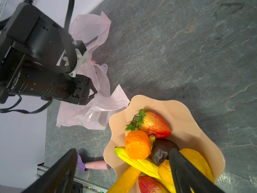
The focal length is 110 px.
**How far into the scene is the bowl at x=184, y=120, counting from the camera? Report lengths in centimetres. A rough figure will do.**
Looks like 23 cm.

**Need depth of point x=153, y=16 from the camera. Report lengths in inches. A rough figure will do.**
The depth is 13 in.

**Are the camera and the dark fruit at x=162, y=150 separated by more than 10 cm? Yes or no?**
Yes.

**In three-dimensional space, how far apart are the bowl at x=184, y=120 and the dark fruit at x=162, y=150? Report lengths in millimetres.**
It comes to 75 mm.

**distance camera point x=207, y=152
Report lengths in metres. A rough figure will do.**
Approximately 0.20 m.

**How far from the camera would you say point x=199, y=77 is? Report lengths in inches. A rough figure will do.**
10 in or so.

